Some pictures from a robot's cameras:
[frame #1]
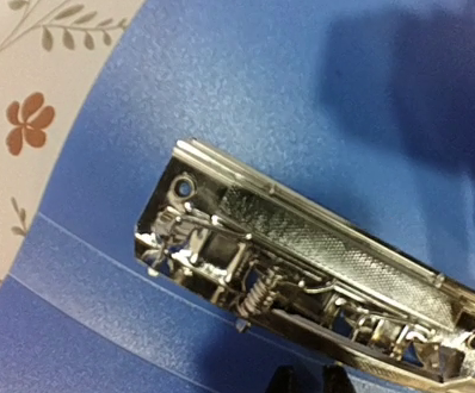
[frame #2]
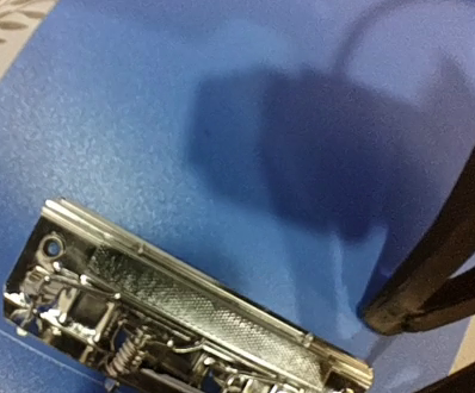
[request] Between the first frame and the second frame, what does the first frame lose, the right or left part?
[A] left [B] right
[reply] B
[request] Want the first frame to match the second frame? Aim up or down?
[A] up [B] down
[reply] A
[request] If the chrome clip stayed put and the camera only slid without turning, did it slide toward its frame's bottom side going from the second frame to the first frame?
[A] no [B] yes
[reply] B
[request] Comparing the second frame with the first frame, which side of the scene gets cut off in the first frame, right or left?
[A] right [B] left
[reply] A
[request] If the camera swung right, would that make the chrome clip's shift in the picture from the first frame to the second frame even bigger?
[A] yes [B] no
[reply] A
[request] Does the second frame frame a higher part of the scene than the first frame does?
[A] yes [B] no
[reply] A
